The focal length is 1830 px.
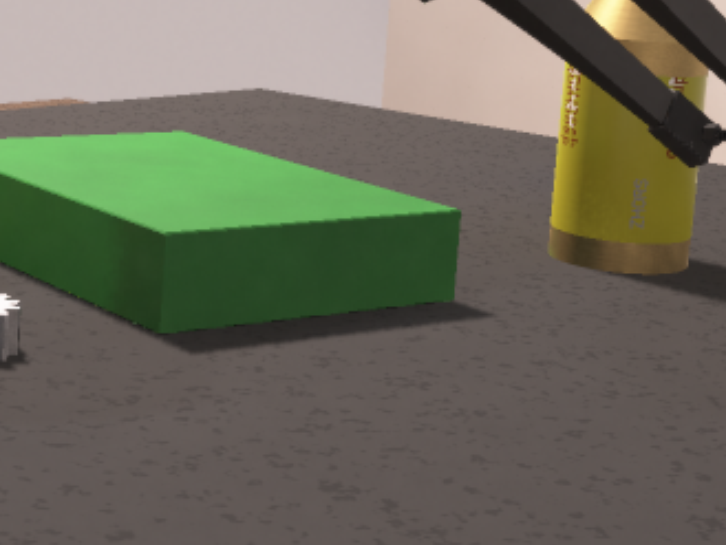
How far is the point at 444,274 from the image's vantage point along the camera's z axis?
80.0 centimetres

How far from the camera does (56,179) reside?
79.6cm

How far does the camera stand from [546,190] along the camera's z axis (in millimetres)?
1109

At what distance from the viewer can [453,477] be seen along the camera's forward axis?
0.57m

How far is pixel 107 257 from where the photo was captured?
2.422 feet

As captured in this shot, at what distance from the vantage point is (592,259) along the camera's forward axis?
0.90 m
